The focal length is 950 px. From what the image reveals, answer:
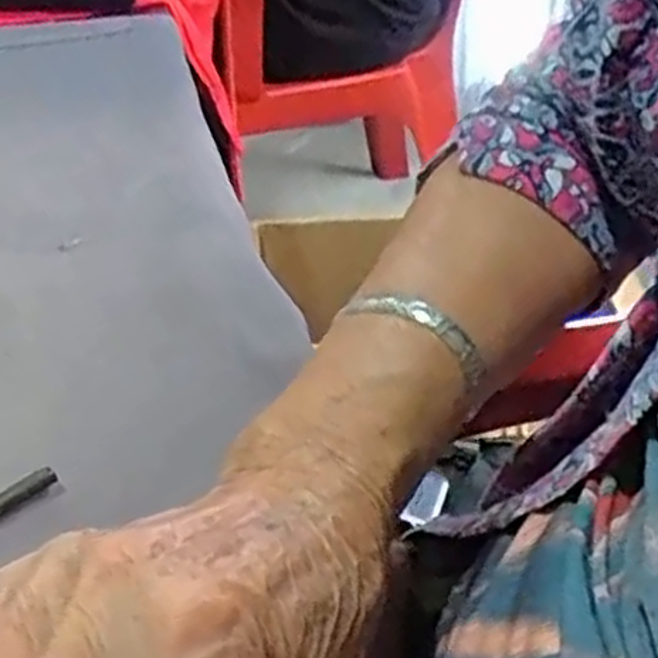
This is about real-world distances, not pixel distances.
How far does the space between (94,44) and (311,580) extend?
46.9cm

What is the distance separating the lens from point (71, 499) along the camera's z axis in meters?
0.317

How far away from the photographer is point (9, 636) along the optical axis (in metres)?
0.203

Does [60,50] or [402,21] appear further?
[402,21]

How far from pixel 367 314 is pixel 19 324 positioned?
0.161 meters

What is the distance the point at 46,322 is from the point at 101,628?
22.1 centimetres

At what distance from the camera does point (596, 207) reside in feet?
1.109

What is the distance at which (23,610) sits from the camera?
207 millimetres

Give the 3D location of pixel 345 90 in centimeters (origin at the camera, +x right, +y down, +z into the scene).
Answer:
(1.8, -25.7, 105.0)

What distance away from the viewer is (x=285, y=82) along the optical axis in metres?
1.016

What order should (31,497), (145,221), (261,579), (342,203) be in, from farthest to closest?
(342,203) > (145,221) > (31,497) > (261,579)

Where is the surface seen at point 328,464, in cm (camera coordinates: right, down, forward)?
(0.0, 3.7, 25.5)

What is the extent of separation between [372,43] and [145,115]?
0.559 meters

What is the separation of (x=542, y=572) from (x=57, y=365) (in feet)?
0.671

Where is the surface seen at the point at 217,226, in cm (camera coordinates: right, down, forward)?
(-5.2, -4.7, 44.7)

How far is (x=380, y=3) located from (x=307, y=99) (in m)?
0.122

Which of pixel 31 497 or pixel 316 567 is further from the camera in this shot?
pixel 31 497

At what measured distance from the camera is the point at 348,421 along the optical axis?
10.51 inches

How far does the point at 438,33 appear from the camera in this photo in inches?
42.96

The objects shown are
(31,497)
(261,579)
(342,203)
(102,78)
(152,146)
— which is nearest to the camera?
(261,579)

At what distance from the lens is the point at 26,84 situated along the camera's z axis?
0.553 meters

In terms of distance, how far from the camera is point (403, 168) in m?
1.487

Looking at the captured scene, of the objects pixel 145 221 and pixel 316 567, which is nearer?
pixel 316 567
